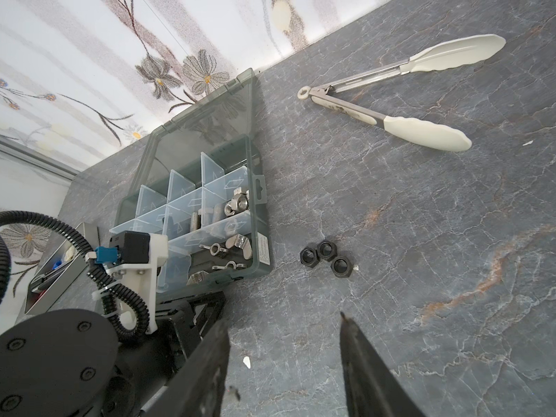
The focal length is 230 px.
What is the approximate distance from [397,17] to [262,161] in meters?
0.298

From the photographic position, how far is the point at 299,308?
0.274 meters

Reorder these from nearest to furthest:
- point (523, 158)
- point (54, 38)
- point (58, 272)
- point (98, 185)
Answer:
point (523, 158), point (54, 38), point (58, 272), point (98, 185)

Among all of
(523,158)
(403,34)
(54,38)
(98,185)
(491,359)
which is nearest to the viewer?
(491,359)

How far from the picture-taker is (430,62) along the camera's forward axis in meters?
0.288

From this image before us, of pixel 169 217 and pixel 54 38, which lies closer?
pixel 169 217

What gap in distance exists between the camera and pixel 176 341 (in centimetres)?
21.9

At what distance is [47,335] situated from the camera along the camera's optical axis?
14.0 centimetres

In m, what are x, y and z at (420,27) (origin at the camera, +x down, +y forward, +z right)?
(-0.246, 0.329, 0.207)

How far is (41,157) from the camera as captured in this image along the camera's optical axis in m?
0.714

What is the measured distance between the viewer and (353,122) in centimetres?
32.6

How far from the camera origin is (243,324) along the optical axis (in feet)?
0.985

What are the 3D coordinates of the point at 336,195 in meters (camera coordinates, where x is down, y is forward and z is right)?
(-0.016, 0.300, 0.075)

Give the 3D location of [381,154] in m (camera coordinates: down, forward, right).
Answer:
(-0.064, 0.290, 0.129)

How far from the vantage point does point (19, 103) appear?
572mm

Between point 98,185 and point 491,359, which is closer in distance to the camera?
point 491,359

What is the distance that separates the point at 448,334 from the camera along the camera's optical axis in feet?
0.671

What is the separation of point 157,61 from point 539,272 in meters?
0.659

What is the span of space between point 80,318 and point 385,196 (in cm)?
28.5

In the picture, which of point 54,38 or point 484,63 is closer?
point 484,63

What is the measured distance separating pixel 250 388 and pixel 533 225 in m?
0.315

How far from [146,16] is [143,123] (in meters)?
0.264

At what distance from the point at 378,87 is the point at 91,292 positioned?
627 millimetres
